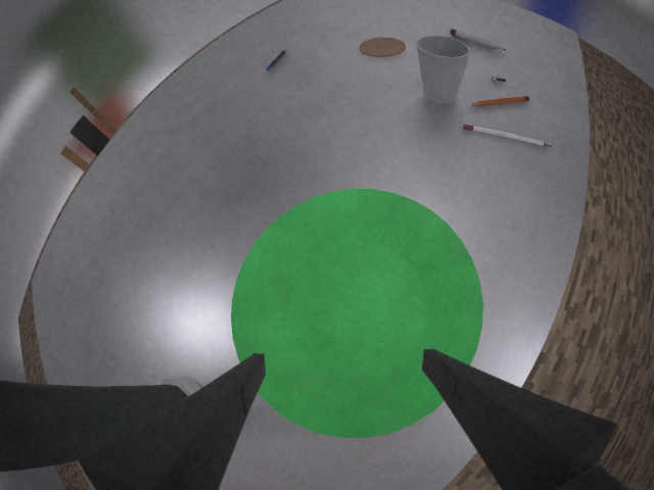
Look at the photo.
Depth estimate for pixel (592, 192), please.
About 39.8 inches.
Tell me the distance from the camera to the coaster near (382, 47).
About 17.1 inches.
Along the viewing direction, how far away is the pen near (276, 60)?
About 19.5 inches.
camera distance: the marker near (475, 39) less than the pencil near (505, 135)? Answer yes or no.
No.
The plate near (356, 310): more than 20 inches from the lens or not? Answer yes or no.
No.
